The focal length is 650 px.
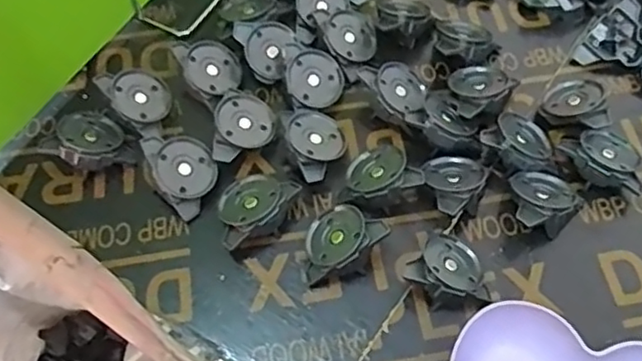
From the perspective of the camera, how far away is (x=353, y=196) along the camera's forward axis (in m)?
0.433

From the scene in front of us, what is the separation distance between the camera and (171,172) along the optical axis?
43.6 centimetres

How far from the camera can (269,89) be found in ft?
1.621

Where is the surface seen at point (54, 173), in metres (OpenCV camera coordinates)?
(-0.187, -0.005, 0.463)

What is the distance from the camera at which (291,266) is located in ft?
1.398

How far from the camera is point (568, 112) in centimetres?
45.6

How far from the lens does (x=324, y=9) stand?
0.508 meters

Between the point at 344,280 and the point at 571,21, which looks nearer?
the point at 344,280

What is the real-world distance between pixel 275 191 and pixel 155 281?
0.316 feet

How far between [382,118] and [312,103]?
5.2 centimetres

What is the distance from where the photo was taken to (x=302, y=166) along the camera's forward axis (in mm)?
438

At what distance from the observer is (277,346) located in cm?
39.9

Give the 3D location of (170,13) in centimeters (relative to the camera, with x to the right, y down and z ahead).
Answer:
(-12.2, -13.6, 53.3)

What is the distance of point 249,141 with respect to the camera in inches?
17.98

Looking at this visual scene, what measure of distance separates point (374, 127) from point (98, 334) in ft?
1.852

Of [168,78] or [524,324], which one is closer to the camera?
[524,324]

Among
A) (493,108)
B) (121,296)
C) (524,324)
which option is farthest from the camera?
(493,108)

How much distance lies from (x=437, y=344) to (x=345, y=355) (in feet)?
0.188

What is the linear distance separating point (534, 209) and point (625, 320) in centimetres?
8.8

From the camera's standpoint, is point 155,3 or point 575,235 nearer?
point 575,235

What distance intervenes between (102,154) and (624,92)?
382 mm

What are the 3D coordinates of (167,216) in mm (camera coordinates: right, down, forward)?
(-104, 24, 445)

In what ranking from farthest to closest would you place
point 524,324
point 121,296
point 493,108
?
point 493,108
point 121,296
point 524,324
